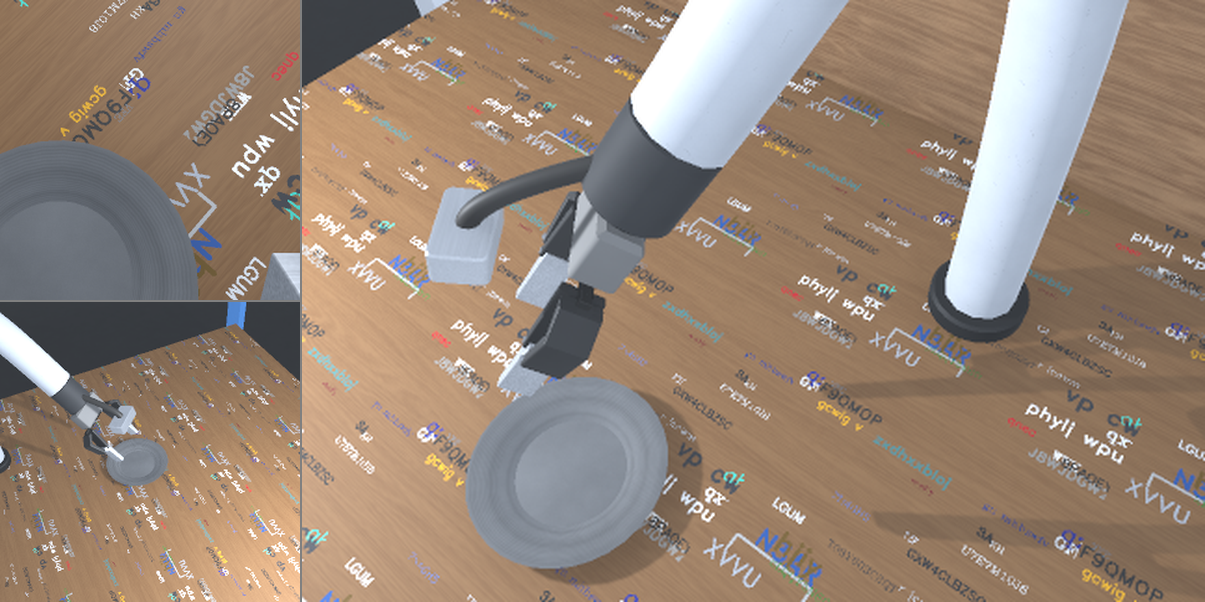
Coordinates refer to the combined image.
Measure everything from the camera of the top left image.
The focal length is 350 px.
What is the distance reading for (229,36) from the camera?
0.25 metres

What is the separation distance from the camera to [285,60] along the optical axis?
0.798ft

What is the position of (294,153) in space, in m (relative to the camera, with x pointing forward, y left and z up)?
(0.226, -0.088, -0.002)

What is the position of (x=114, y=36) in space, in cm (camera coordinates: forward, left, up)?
(25.1, 2.5, 8.0)

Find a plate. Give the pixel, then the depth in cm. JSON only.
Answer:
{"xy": [65, 277], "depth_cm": 20.2}

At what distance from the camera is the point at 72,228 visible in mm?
210

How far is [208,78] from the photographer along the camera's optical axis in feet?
0.79

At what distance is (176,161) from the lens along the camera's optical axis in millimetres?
225

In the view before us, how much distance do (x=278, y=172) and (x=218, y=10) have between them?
0.393 feet

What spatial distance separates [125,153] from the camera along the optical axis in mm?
227

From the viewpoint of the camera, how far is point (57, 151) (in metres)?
0.21

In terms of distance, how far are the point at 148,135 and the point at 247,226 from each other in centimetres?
8.1

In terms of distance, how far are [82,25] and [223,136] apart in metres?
0.13

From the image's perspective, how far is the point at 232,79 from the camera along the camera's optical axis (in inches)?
9.45
